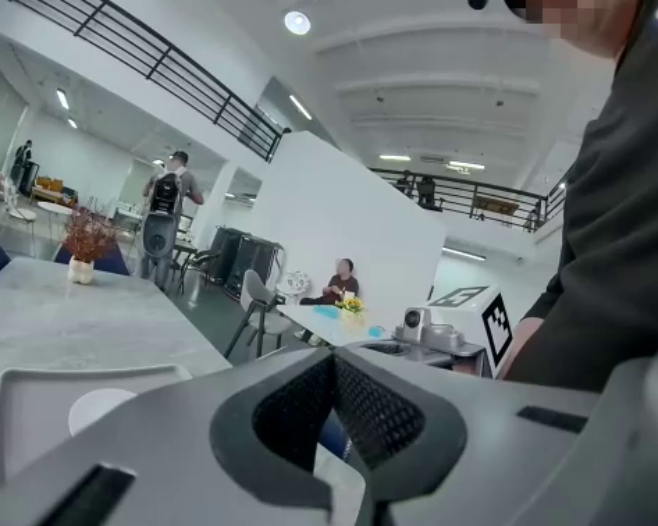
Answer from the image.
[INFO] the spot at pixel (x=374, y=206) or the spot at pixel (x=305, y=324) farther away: the spot at pixel (x=374, y=206)
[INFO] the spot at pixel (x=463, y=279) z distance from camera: 13.8 feet
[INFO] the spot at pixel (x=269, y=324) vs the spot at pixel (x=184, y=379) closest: the spot at pixel (x=184, y=379)
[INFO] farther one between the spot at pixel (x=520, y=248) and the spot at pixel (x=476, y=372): the spot at pixel (x=520, y=248)
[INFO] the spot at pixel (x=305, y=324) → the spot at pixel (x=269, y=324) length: 1.9 feet
